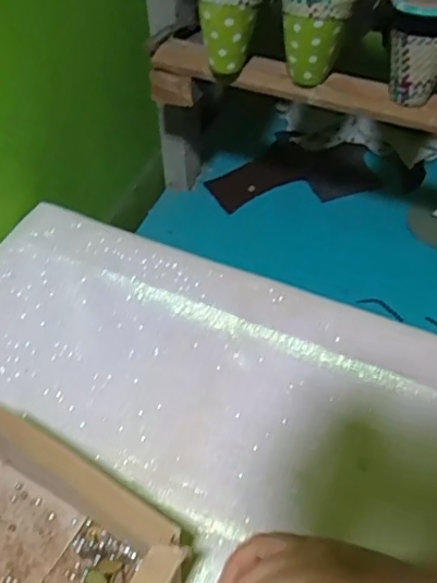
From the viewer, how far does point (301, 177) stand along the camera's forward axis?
2.908 ft

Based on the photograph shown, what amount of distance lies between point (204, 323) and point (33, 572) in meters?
0.255

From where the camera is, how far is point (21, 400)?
1.752ft

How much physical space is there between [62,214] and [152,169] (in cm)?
22.0

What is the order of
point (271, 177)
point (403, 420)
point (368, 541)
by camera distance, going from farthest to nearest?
point (271, 177)
point (403, 420)
point (368, 541)

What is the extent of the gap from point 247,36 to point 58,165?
11.14 inches

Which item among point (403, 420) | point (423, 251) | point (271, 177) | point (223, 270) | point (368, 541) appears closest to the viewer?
point (368, 541)

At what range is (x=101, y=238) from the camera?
2.074 ft

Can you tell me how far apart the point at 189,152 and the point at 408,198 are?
1.008 ft

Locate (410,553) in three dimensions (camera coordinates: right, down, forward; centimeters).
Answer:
(14.5, 19.7, 46.3)

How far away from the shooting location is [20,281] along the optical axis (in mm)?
610

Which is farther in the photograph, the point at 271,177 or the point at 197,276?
the point at 271,177

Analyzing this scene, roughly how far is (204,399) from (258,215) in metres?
0.362

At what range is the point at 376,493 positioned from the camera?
1.571ft

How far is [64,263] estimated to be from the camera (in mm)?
620

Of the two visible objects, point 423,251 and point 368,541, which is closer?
point 368,541

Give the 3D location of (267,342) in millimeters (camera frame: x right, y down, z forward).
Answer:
(44, 46, 559)

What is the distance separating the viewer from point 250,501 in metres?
0.486

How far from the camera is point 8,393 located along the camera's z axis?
1.756 feet

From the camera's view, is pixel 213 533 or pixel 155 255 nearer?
pixel 213 533

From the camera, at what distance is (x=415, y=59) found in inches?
21.64

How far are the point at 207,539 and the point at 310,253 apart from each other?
0.429 metres

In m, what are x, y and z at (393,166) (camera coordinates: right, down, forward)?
(0.247, -0.176, 0.906)
